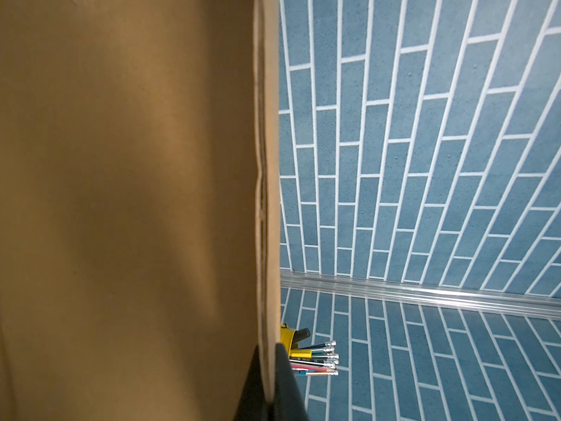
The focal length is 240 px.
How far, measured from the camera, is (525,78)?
1.171ft

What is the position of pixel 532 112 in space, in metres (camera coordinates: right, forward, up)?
(0.366, 0.376, 0.134)

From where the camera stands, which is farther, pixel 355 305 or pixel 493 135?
pixel 355 305

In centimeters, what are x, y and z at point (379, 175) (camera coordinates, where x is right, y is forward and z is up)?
(19.1, 47.7, 6.2)

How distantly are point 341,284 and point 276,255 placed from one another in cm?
62.0

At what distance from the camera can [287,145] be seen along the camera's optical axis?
48.4 cm

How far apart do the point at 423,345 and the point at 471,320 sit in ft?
0.444

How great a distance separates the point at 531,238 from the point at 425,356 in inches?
11.77

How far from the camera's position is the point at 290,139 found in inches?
18.69

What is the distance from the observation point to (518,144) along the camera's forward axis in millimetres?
402

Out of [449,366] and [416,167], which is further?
[449,366]

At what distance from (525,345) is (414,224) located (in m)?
0.324

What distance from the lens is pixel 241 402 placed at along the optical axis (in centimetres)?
6.4

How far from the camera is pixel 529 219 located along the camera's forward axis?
0.464 m

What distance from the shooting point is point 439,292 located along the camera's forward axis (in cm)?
59.6

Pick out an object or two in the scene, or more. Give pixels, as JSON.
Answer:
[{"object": "paper box", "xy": [107, 182]}]

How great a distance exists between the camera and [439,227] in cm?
51.3
